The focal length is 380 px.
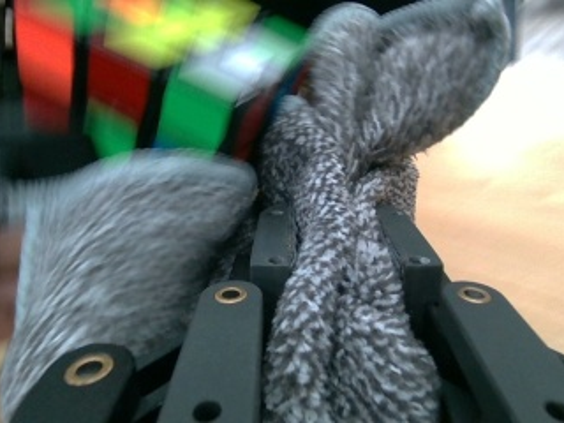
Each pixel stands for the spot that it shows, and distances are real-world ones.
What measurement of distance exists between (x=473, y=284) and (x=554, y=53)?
94.63 inches

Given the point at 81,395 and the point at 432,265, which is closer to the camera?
the point at 81,395

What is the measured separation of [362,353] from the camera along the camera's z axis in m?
0.067

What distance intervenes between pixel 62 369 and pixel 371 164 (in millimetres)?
85

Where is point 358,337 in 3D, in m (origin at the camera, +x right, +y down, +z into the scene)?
(0.014, 0.023, 0.069)

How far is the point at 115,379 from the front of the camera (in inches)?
2.17

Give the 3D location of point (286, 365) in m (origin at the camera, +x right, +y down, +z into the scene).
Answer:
(0.001, 0.025, 0.063)

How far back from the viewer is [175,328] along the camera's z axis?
0.290ft

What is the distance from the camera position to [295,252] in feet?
0.272

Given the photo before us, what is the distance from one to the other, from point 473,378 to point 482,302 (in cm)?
1.7

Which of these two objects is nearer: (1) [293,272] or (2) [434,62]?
(1) [293,272]

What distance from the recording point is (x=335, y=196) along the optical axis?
88 mm

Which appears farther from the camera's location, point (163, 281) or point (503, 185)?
point (503, 185)

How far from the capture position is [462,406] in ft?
0.194

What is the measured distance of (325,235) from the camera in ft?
0.267

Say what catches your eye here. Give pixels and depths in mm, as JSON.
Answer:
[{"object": "cloth", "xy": [335, 289], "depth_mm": 74}, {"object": "blurred cube", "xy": [147, 80], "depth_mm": 96}]

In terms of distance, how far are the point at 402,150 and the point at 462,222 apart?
185mm

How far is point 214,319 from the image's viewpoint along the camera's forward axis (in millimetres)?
64
